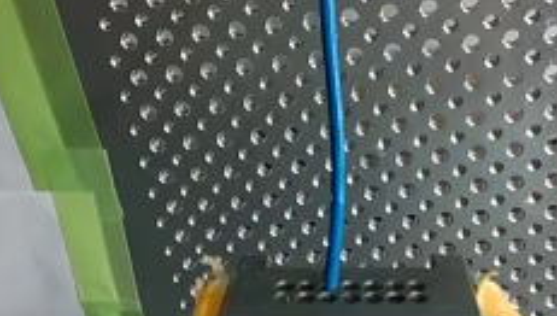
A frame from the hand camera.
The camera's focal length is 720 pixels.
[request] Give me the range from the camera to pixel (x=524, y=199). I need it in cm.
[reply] I'd say 39.6 cm.
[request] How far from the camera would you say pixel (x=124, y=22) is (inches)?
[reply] 15.7 in, roughly.
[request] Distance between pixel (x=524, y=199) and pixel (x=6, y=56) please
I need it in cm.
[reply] 29.7 cm
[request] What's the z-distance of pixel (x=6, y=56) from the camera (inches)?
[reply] 16.5 in, roughly.
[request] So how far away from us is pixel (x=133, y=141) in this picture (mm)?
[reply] 426 mm, roughly.
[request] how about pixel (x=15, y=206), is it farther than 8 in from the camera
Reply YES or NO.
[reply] YES.
